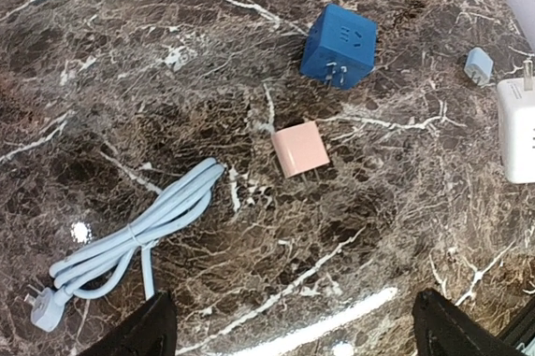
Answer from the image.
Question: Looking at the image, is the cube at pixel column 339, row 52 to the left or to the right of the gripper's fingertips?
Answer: right

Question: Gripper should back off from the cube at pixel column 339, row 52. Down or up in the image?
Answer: down

